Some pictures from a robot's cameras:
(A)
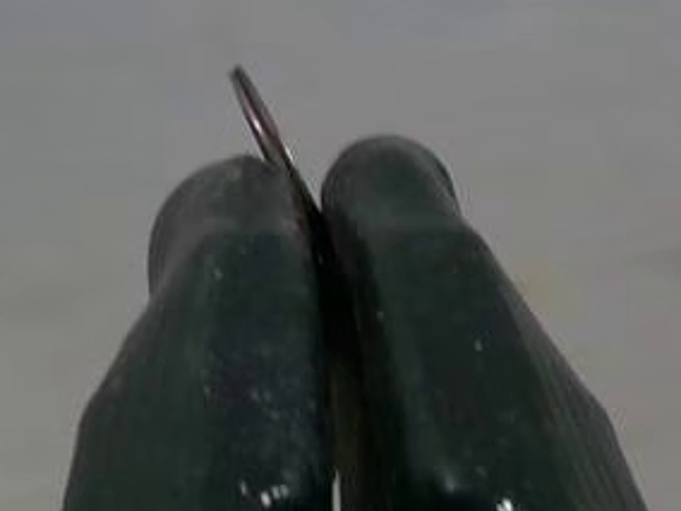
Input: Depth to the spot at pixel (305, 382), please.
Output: 2.6 in
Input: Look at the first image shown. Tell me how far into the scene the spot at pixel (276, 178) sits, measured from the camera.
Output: 3.6 in
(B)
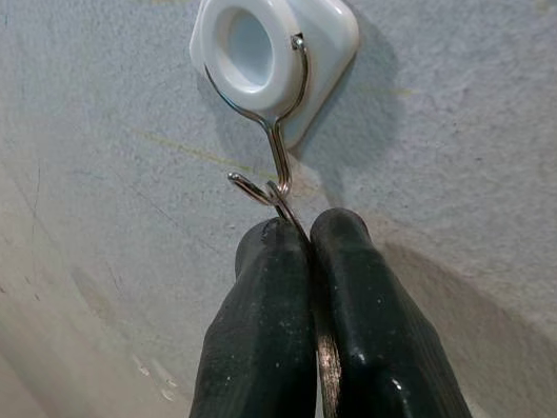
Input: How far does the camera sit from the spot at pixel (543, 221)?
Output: 3.4 in
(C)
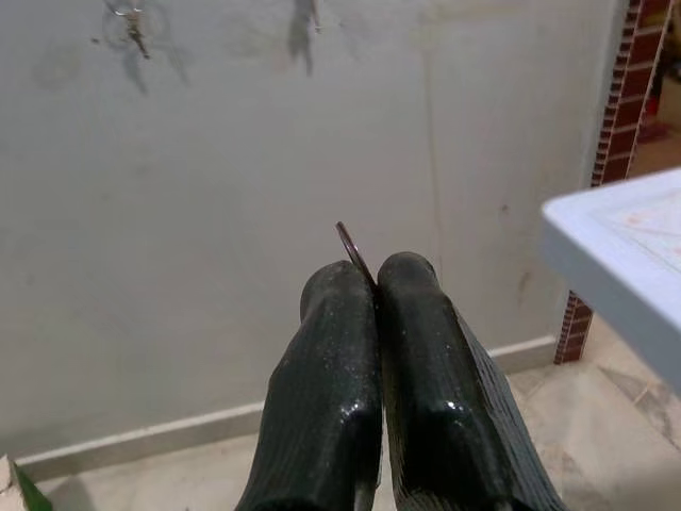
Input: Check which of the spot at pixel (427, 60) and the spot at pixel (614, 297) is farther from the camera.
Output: The spot at pixel (427, 60)
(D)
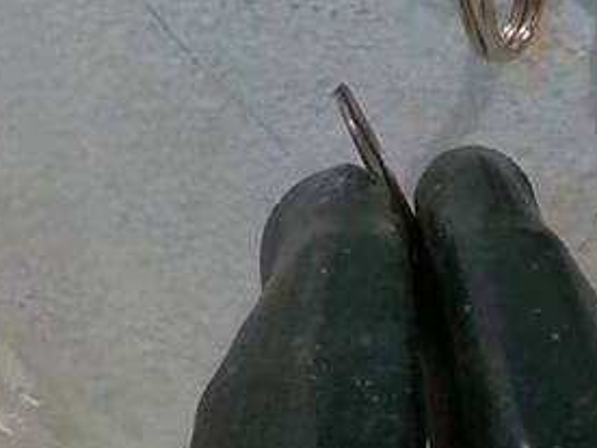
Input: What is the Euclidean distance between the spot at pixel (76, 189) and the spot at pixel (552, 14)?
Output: 5.4 in
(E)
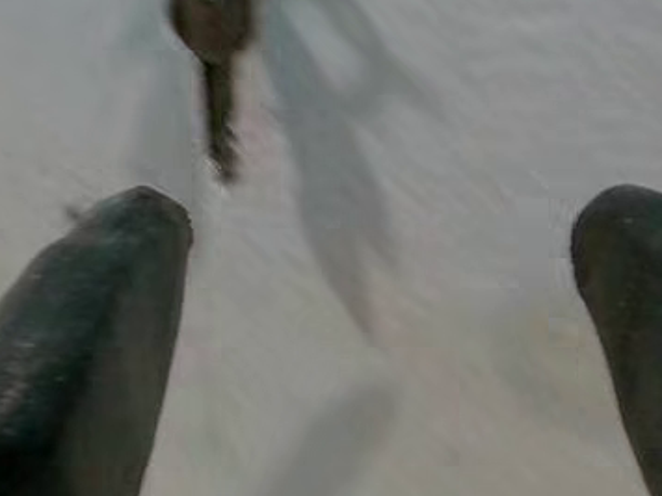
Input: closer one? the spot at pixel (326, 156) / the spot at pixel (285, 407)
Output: The spot at pixel (326, 156)
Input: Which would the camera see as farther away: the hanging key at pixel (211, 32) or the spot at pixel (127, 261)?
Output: The hanging key at pixel (211, 32)
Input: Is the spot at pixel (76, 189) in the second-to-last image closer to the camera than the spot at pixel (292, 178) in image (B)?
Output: Nope
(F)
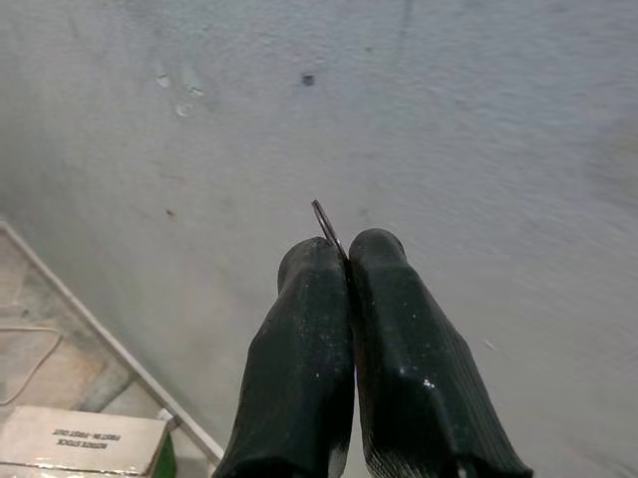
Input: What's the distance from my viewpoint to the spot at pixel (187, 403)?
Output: 30.3 in
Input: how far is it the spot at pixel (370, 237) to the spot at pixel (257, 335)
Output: 1.5 in
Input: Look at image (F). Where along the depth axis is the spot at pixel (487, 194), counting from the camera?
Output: 7.0 in
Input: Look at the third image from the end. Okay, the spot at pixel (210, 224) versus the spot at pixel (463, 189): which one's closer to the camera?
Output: The spot at pixel (463, 189)
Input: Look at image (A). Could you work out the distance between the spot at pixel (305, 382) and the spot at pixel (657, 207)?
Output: 12.1 in
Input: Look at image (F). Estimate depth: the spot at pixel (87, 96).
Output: 15.6 in
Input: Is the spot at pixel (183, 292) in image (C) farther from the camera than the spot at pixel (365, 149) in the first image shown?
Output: Yep
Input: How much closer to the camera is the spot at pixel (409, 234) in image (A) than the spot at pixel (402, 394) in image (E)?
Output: 4.1 in
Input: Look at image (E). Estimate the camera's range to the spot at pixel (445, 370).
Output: 6.7 in
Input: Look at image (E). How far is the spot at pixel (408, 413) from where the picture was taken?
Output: 7.2 in
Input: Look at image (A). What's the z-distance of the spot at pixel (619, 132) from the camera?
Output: 13.2 in
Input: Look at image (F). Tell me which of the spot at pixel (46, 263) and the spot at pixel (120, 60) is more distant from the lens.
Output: The spot at pixel (46, 263)
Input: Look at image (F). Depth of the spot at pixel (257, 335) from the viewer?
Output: 2.6 in
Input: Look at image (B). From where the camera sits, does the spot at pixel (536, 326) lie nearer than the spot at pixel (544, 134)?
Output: Nope
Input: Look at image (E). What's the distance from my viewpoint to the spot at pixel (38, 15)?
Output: 7.4 in
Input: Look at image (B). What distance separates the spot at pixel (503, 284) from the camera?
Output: 3.9 in
